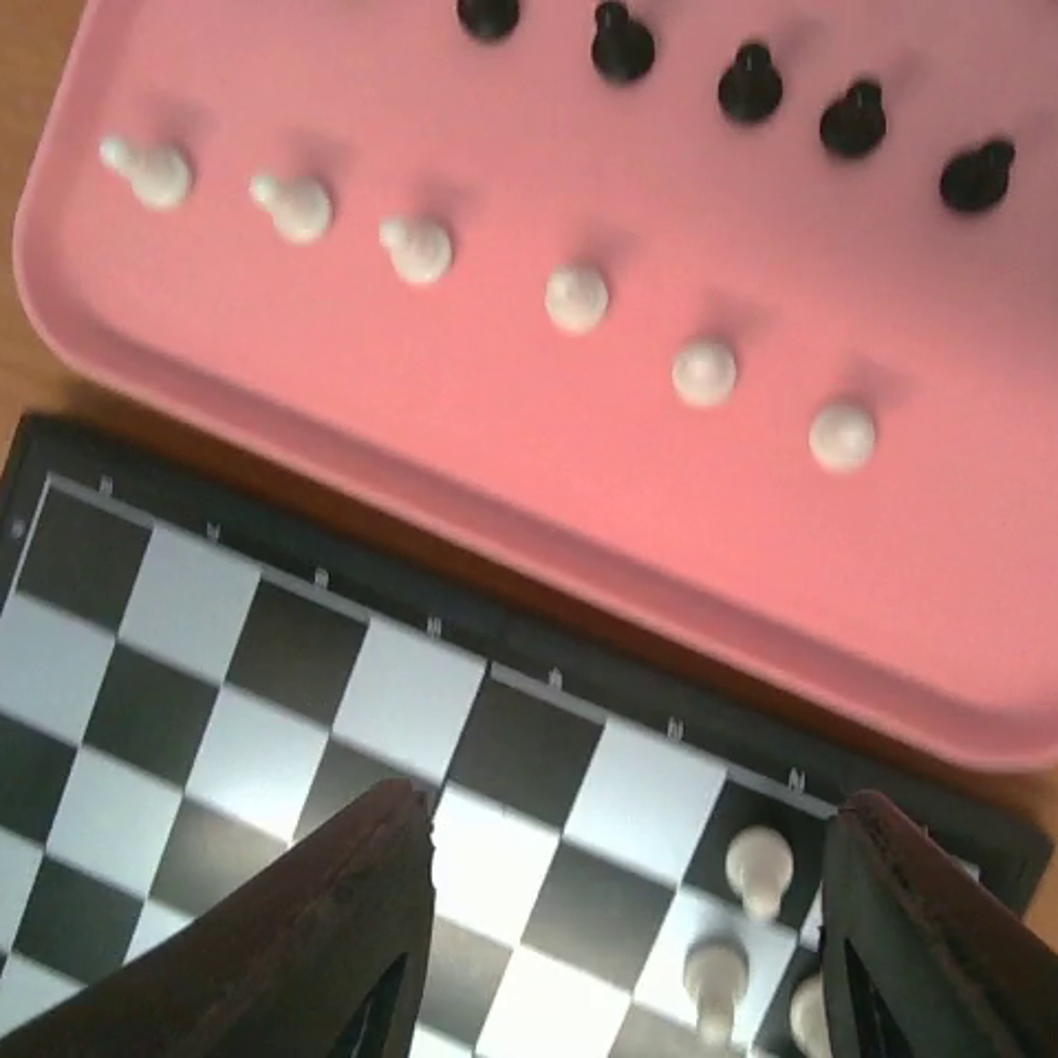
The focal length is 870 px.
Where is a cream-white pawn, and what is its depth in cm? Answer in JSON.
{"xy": [300, 203], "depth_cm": 21.7}
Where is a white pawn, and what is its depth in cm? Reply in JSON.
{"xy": [157, 175], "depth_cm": 22.2}
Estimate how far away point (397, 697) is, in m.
0.218
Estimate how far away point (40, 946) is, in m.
0.233
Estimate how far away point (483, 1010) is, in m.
0.220
